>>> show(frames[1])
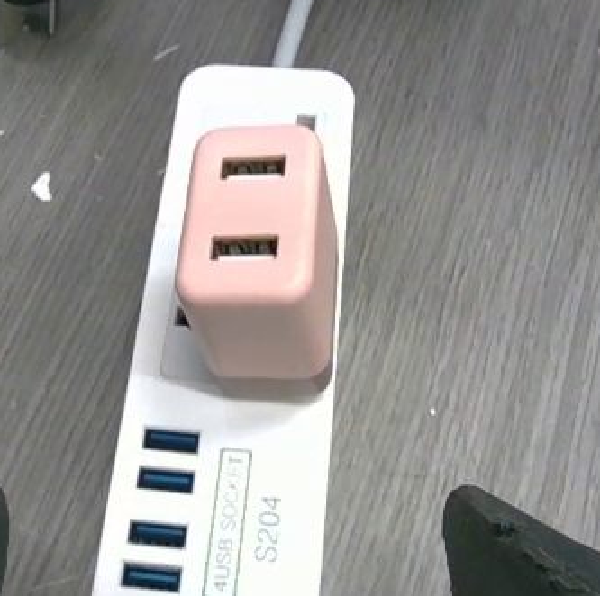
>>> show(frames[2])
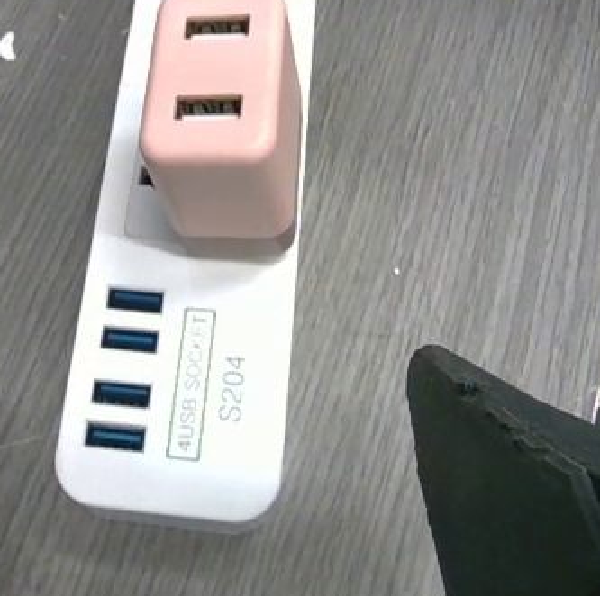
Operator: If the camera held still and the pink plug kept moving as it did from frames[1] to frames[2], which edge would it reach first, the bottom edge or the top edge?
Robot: the top edge
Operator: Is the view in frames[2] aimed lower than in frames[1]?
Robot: yes
